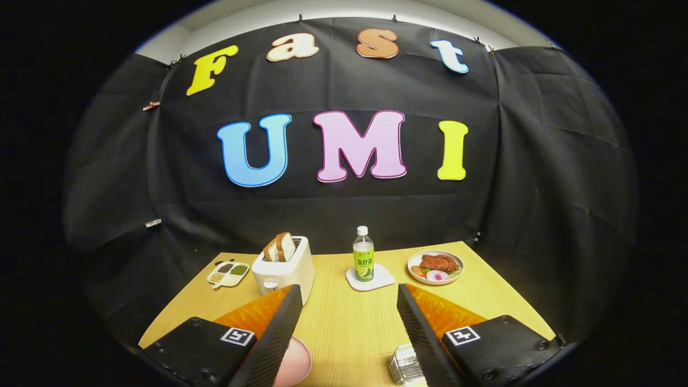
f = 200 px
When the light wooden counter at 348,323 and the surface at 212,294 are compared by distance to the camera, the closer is the light wooden counter at 348,323.
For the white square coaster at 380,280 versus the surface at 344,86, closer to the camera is the white square coaster at 380,280.
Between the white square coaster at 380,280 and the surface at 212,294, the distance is 59.7 centimetres.
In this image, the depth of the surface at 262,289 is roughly 45.1 centimetres.
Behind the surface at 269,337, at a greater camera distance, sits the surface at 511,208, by 66.9 centimetres.
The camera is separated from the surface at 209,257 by 87.1 centimetres.
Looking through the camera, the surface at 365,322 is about 39.9 centimetres away.
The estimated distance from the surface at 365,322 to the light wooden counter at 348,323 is 4.4 centimetres.
